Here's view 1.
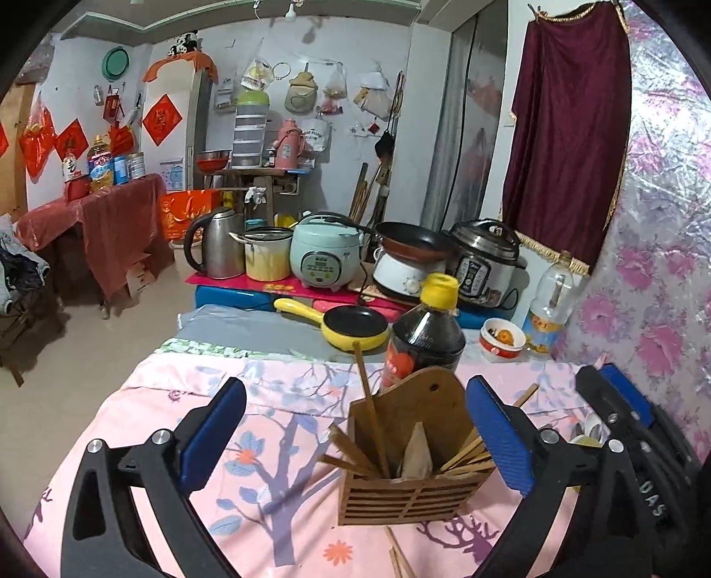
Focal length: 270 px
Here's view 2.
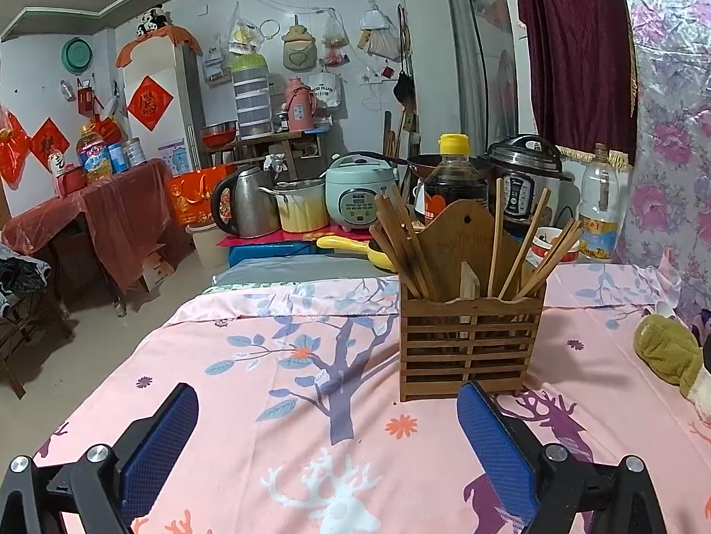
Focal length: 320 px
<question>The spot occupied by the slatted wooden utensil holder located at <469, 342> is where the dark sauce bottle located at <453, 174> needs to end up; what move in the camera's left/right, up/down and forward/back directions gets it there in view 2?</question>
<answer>right 0.1 inches, down 6.8 inches and back 0.8 inches</answer>
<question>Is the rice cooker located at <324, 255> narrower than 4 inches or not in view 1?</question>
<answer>no</answer>
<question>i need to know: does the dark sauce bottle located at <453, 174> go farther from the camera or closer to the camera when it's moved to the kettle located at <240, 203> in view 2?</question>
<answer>farther</answer>
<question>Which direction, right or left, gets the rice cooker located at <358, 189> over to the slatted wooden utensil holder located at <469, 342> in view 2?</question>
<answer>right</answer>
